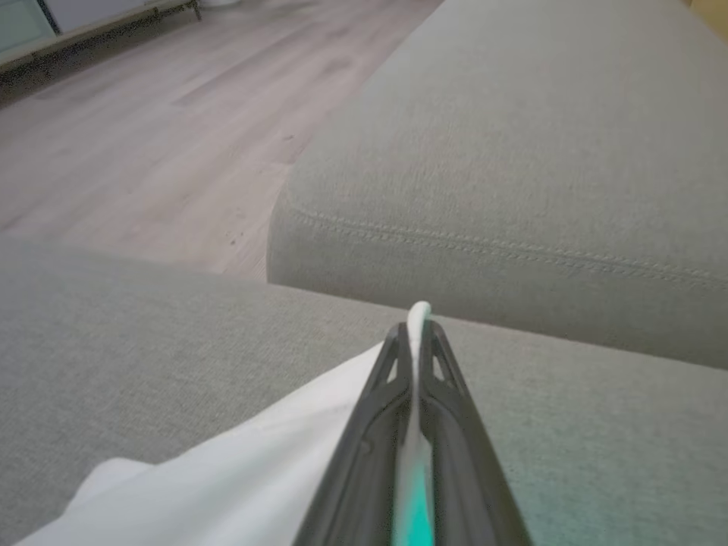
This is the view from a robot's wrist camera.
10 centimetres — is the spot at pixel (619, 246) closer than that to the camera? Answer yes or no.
No

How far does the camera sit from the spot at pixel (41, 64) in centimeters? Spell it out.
Two hundred three centimetres

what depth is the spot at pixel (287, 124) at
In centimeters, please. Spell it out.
One hundred twenty-six centimetres

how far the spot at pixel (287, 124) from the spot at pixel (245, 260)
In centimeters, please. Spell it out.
Sixty-four centimetres

